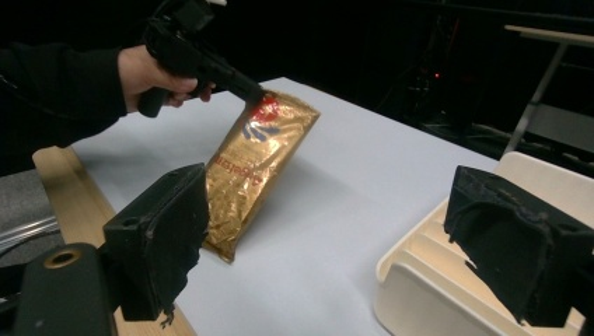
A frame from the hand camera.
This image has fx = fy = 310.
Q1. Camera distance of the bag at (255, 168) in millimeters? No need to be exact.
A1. 332

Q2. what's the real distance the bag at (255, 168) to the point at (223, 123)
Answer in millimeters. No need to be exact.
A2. 256

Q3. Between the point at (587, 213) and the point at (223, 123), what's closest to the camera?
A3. point at (587, 213)

